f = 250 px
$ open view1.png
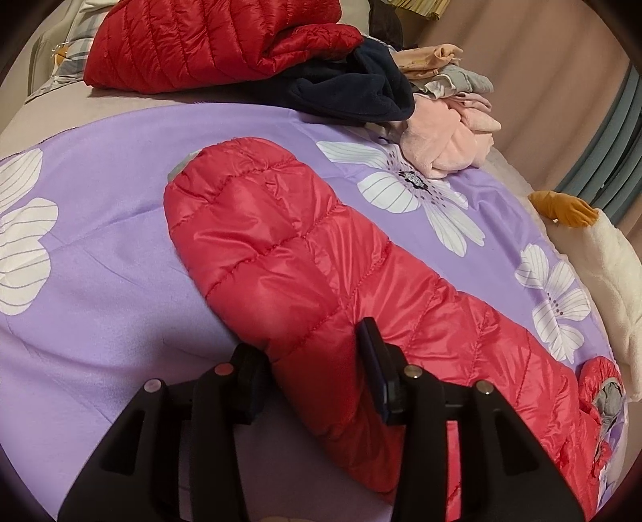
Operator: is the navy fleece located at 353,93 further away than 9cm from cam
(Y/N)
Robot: Y.
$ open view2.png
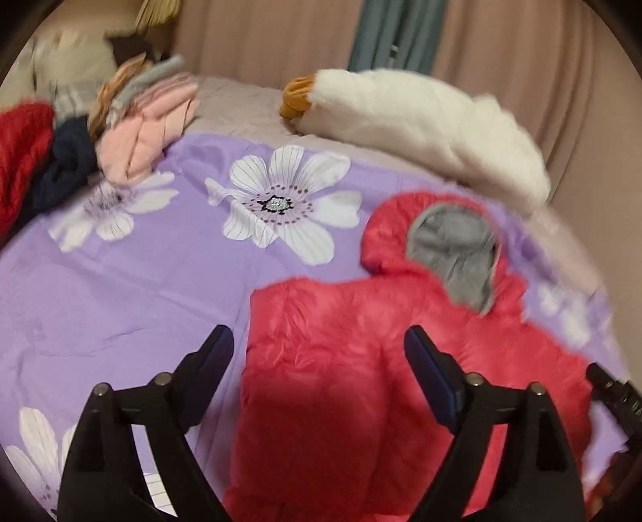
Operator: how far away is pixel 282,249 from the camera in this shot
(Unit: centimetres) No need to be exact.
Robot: 26
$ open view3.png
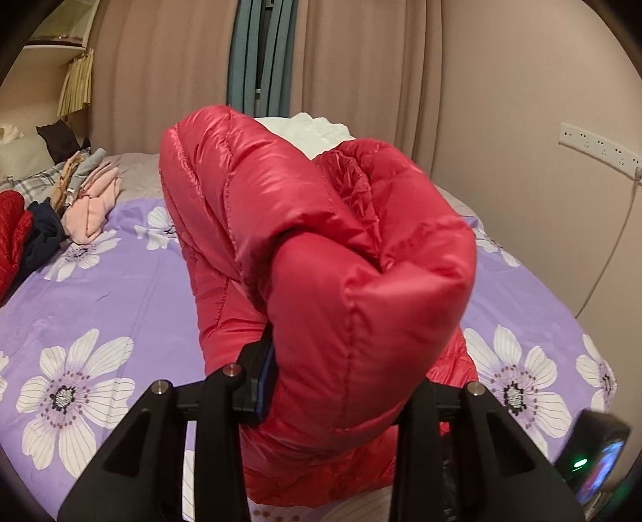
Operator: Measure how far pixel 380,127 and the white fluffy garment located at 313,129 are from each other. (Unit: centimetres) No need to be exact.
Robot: 78
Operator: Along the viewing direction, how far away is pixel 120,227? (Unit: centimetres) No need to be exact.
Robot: 51
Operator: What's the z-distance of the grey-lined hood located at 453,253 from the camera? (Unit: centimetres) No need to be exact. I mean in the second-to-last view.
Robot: 27
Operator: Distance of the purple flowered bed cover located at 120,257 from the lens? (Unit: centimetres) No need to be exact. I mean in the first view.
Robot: 9
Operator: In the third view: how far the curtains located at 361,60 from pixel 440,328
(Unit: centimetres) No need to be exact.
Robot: 142
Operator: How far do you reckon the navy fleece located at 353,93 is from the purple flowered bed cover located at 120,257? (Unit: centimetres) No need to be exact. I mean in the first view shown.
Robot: 26
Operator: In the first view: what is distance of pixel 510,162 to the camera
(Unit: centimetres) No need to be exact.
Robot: 80
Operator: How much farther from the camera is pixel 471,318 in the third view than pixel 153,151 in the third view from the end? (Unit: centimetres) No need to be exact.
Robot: 18
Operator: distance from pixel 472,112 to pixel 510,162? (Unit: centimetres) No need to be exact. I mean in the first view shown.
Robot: 78
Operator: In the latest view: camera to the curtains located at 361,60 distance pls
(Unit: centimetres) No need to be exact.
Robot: 96
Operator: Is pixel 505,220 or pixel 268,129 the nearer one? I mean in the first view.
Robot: pixel 268,129
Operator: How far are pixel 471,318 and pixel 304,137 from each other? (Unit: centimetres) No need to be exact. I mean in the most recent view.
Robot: 56
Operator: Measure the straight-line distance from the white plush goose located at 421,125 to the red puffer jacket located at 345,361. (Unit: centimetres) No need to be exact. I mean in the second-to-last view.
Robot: 37
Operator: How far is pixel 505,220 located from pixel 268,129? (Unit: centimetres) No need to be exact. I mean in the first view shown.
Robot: 36
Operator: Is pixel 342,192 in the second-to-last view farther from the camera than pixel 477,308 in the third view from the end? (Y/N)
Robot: Y.
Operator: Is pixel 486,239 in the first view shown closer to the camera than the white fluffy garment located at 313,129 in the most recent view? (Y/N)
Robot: Y.
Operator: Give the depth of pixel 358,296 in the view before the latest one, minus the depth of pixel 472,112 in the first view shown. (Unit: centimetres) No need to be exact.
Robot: -12
